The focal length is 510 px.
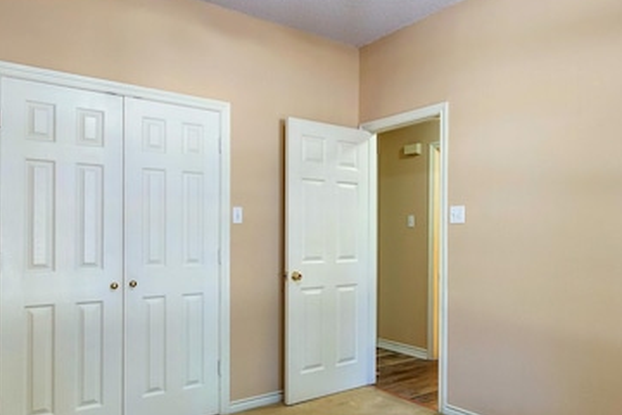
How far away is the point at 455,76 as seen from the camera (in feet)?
10.9

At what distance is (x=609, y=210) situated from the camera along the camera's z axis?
2.51m

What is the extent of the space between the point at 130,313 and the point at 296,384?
1245 mm

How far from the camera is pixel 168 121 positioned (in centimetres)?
320

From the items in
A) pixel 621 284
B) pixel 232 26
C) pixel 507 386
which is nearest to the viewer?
pixel 621 284

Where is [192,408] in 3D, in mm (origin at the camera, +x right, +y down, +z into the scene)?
(-750, 1291, 3202)

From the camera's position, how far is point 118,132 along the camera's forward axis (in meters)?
3.01

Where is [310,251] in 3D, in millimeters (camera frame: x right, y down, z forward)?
(0, 325, 3639)

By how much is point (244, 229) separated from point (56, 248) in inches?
45.5

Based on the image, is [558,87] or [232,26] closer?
[558,87]

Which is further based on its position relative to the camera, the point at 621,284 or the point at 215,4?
the point at 215,4

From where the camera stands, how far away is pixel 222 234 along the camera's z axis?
11.0ft

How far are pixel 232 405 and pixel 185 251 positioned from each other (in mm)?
1082

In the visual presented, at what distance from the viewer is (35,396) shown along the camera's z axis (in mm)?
2696

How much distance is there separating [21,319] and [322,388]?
1.99 m

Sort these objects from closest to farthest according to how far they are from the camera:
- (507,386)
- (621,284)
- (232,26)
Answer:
1. (621,284)
2. (507,386)
3. (232,26)

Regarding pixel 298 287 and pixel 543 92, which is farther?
pixel 298 287

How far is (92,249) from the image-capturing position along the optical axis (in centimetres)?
290

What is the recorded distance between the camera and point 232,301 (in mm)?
3403

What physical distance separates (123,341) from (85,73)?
1548 mm

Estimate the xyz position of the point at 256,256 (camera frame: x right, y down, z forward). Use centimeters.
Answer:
(-37, 35, 353)

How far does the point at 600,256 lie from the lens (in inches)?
99.9

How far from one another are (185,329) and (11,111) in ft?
5.11
